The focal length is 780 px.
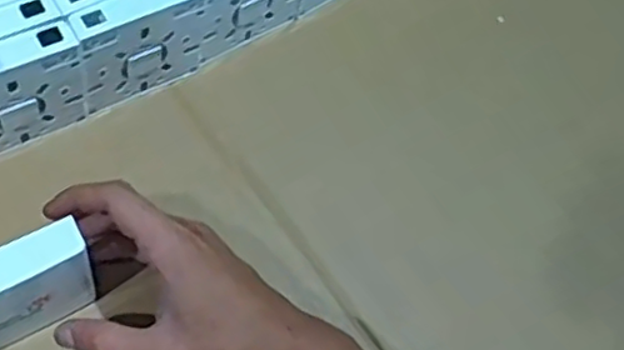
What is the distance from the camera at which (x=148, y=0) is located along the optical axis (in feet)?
1.508

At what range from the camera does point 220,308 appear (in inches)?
15.21

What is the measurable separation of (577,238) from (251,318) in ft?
0.901

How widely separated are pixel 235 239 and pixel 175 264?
11.2 cm

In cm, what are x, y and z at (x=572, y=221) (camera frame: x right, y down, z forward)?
(17.8, 3.2, 55.8)

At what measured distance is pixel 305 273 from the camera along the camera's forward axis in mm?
493

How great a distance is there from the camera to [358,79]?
2.194ft

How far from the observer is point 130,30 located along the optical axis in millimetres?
461

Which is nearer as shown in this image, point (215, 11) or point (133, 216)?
point (133, 216)

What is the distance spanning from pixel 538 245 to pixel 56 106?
35.0 cm

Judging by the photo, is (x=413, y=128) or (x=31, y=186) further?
(x=413, y=128)

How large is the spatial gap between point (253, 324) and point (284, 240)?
122 millimetres

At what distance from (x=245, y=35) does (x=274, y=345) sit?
9.93 inches

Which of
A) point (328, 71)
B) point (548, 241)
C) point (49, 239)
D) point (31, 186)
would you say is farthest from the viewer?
point (328, 71)

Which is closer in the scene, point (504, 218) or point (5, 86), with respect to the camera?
point (5, 86)

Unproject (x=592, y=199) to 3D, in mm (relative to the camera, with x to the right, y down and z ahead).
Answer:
(187, 16, 545)

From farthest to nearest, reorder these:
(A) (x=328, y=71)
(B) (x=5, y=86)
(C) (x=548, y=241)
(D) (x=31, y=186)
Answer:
(A) (x=328, y=71), (C) (x=548, y=241), (D) (x=31, y=186), (B) (x=5, y=86)

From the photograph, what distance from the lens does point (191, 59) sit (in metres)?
0.527

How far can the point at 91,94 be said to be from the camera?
494mm

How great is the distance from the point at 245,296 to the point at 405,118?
0.871 feet

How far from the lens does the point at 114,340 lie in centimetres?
38.5

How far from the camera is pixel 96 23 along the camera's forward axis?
446mm

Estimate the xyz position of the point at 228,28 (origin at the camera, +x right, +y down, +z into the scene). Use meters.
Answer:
(-0.058, -0.101, 0.531)
